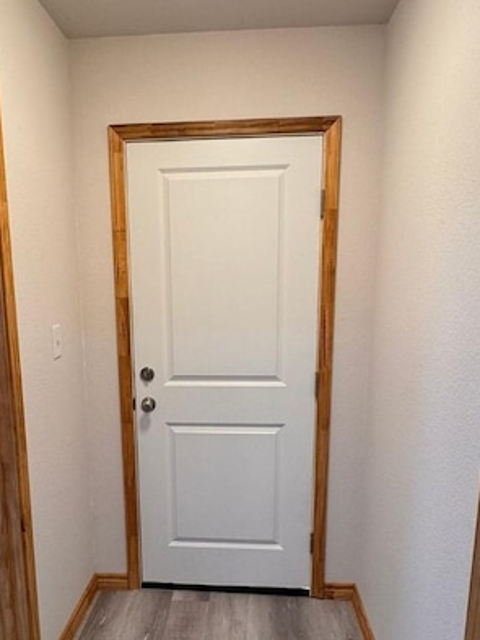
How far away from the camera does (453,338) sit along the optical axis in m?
1.37

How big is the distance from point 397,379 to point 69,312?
1.25 m

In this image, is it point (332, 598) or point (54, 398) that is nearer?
point (54, 398)

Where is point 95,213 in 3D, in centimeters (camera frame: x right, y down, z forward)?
(-60, -41, 224)

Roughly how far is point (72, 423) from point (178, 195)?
101 cm

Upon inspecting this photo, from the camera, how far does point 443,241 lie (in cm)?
148

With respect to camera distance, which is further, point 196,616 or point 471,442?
point 196,616

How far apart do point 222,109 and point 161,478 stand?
5.04ft

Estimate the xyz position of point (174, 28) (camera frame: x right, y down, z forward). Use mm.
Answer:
(-257, -1050, 2154)

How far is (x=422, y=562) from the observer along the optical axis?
147 centimetres

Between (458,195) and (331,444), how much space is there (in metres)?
1.22

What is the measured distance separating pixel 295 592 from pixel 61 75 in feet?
7.69

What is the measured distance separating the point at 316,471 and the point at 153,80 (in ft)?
5.61

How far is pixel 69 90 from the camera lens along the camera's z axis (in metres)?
2.20

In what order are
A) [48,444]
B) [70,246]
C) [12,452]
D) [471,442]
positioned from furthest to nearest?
[70,246] → [48,444] → [12,452] → [471,442]

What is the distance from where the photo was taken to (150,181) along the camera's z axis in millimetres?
2242

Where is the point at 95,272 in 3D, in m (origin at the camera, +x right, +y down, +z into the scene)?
(-0.62, -0.18, 2.26)

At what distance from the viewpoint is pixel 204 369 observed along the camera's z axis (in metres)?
2.29

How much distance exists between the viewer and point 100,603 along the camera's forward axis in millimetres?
2210

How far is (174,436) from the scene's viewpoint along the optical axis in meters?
2.31

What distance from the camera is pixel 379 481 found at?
1994 mm

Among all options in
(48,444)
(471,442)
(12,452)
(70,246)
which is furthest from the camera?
(70,246)
